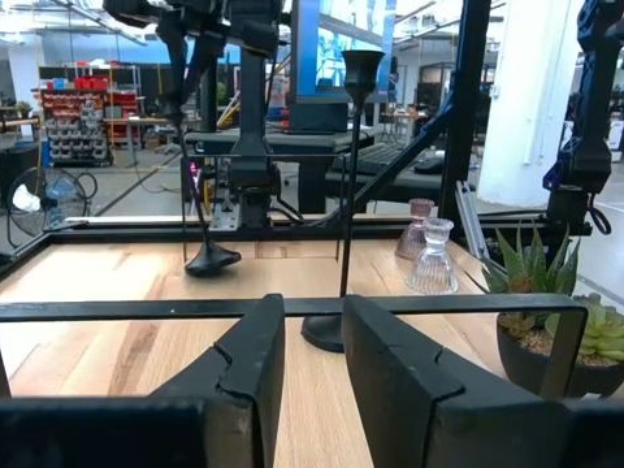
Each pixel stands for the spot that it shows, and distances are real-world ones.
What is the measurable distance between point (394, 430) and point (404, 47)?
13.011ft

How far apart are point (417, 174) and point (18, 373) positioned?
75.6cm

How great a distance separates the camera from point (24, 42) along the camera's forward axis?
326.4 cm

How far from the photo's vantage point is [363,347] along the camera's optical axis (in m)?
0.09

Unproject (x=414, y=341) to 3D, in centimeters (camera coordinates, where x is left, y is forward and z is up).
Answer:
(-1.8, 7.9, -2.0)

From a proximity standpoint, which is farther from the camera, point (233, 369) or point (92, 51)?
point (92, 51)

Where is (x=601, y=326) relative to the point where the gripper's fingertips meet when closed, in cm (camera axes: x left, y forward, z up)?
(-25.3, 27.8, -6.2)

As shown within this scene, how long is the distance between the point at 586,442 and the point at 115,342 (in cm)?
40.3

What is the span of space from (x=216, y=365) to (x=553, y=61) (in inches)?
134.94

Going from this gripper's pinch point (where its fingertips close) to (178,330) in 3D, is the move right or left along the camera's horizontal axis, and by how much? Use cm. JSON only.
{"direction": "left", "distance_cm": 13.0}

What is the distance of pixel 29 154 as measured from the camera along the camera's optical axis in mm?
2699

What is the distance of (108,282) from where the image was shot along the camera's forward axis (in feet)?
1.57

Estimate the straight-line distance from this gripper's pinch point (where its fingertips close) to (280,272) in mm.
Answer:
450

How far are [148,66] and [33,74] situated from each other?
995mm

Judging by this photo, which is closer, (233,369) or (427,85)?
(233,369)

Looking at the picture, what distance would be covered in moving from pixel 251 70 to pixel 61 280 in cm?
38.2

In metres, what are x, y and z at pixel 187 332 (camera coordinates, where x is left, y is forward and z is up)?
(0.121, 0.398, -0.095)

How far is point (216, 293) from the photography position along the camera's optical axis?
48.6 centimetres

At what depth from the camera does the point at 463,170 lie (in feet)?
2.43

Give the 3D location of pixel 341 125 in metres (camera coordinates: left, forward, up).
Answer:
(-0.066, 1.003, 0.256)

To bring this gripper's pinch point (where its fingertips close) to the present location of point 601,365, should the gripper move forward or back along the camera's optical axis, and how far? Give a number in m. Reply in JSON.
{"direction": "forward", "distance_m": 0.259}

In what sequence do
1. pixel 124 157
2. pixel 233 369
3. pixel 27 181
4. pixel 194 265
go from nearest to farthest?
pixel 233 369
pixel 194 265
pixel 27 181
pixel 124 157

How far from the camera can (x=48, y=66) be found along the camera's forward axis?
3318 millimetres

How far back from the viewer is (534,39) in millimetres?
2898

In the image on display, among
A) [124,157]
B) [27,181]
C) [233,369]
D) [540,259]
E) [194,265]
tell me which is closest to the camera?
[233,369]

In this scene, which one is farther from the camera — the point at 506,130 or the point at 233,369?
the point at 506,130

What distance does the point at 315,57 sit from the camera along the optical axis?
878 mm
